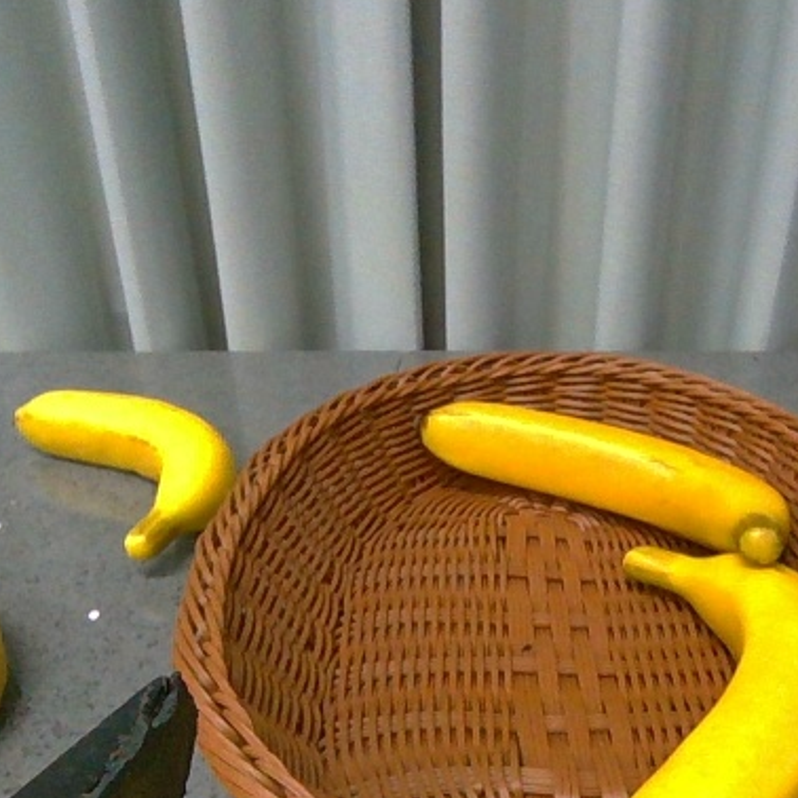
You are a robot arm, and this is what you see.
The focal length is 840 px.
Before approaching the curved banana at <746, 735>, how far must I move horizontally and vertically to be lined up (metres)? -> Right: 0.080 meters, down: 0.110 meters.
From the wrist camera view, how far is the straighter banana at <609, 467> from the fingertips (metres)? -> 0.295 meters.
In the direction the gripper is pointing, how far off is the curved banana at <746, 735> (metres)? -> 0.100 meters.
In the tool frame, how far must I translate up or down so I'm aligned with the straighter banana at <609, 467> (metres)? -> Down: 0.109 meters.
